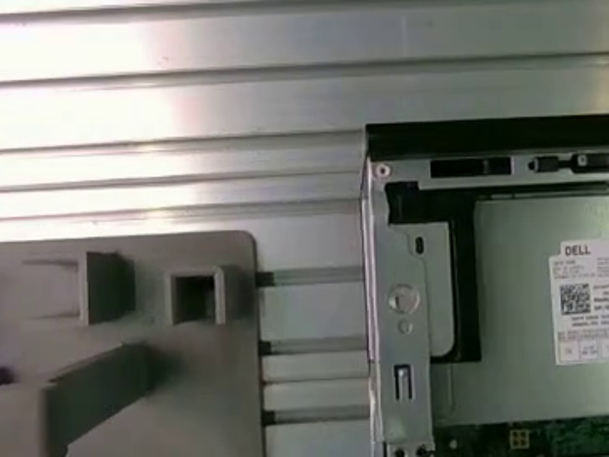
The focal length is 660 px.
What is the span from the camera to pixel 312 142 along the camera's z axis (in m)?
0.384

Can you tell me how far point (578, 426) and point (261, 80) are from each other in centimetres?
26.5

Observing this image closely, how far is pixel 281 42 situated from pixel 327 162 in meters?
0.075

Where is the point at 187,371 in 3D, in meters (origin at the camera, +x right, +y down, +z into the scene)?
(-0.065, 0.080, 0.378)

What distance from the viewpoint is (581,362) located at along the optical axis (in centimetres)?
21.8

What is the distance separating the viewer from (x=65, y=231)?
393mm

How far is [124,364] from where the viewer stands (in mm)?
350

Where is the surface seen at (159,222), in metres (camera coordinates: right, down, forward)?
(-0.083, -0.003, 0.389)

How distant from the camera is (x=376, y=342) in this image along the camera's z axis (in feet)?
0.706

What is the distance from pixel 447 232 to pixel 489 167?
2.6cm

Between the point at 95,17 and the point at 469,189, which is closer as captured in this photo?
the point at 469,189

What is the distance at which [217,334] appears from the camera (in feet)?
1.240

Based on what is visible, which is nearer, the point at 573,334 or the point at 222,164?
the point at 573,334

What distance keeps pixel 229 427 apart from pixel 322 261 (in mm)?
107

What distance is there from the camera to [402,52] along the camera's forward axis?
1.255ft

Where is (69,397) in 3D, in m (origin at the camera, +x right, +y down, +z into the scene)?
(-0.093, 0.067, 0.271)

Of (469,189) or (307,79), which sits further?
(307,79)

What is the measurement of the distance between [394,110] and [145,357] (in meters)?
0.199

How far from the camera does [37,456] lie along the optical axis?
9.46 inches

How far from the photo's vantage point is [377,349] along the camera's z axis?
0.693 ft

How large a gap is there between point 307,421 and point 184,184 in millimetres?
153
